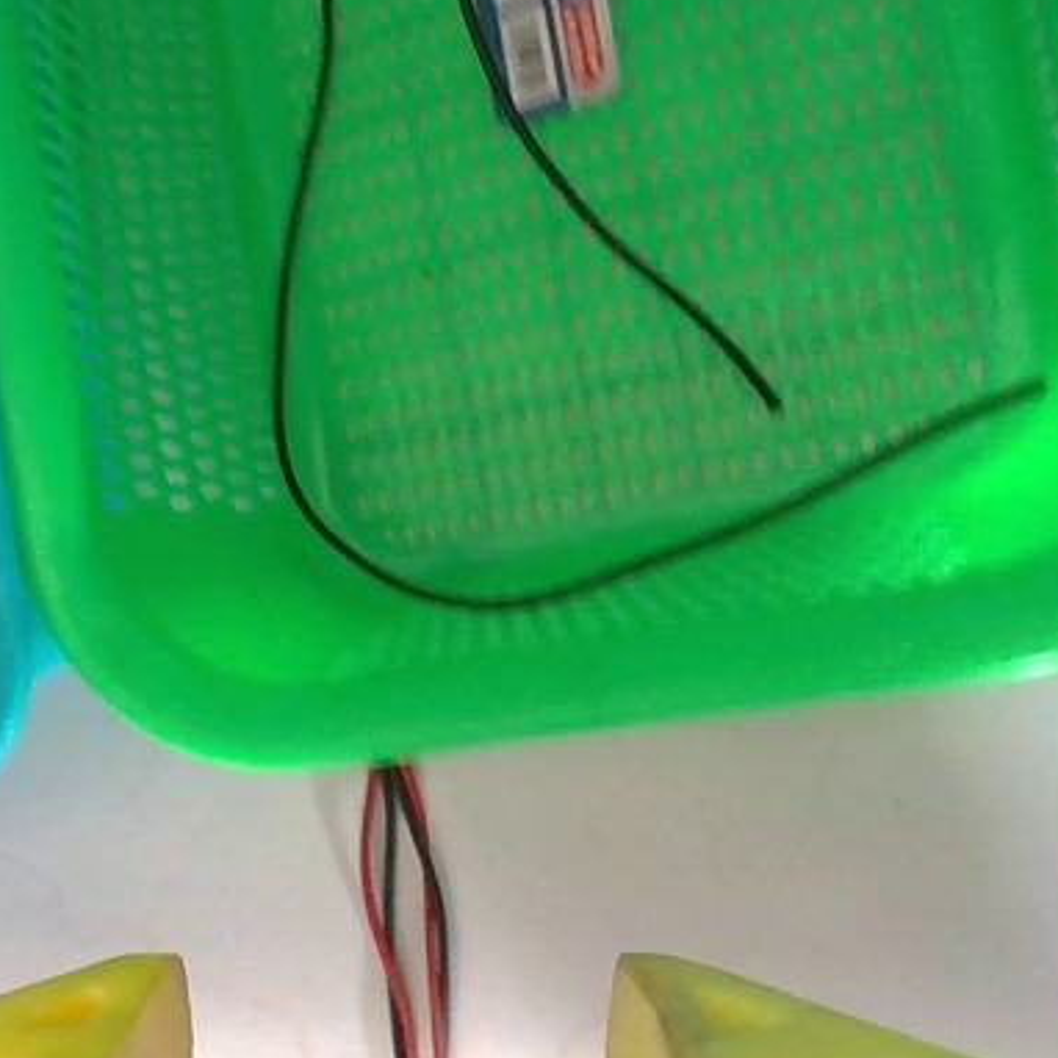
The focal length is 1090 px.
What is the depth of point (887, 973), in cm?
28.0
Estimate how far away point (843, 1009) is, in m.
0.28
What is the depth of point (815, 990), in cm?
28.7
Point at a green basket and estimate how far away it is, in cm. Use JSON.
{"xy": [954, 178], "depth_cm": 25.9}
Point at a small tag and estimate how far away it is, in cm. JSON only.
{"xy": [541, 4], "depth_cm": 29.6}
